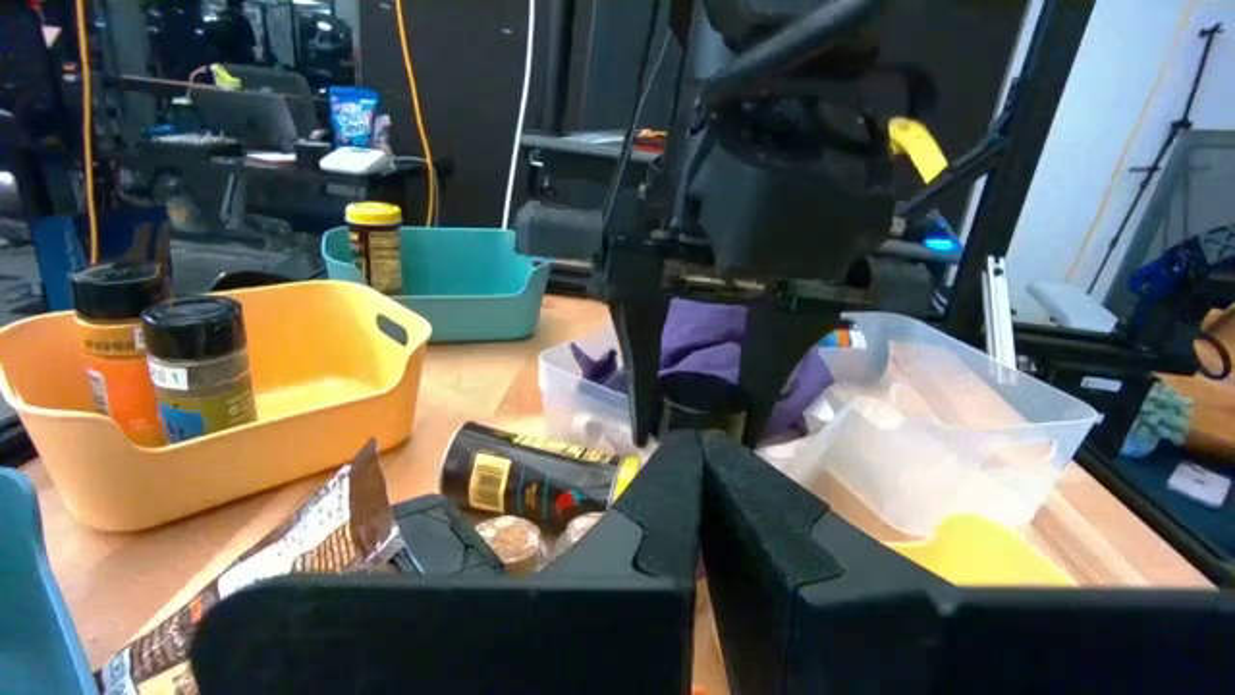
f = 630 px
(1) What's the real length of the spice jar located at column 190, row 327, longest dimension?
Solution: I'd say 7.2 cm.
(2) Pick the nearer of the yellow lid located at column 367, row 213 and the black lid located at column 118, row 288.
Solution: the black lid
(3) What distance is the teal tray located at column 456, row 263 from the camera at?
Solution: 68.1 cm or so.
